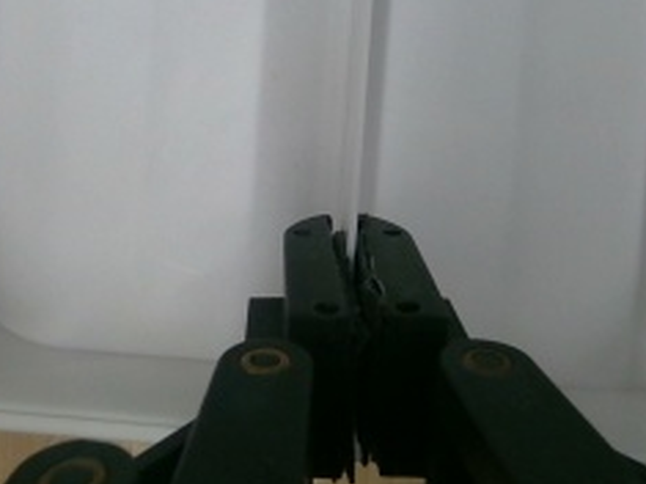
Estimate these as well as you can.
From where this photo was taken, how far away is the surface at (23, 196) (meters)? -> About 0.195 meters
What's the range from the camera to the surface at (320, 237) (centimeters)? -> About 11.9 centimeters
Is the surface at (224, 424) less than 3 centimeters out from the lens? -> No
